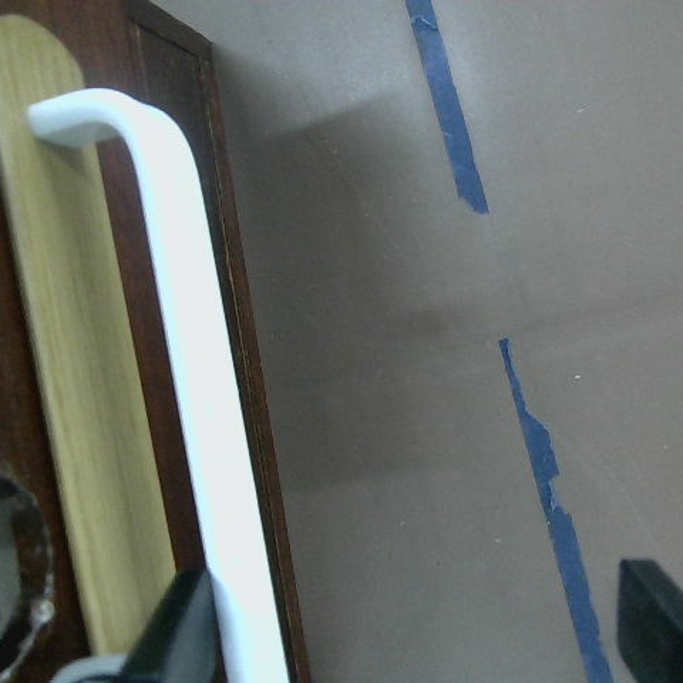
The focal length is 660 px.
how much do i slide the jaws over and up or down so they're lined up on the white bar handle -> 0.074 metres to the left and 0.110 metres up in the gripper's own frame.
